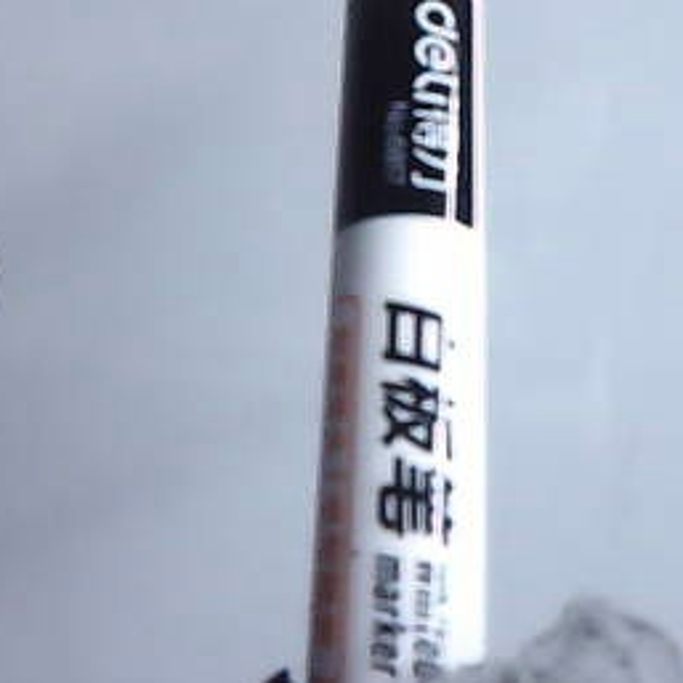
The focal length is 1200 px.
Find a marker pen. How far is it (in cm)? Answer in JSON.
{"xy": [397, 575], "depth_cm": 9.7}
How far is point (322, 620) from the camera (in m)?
0.097
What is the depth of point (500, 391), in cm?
44.4
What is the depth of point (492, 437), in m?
0.451
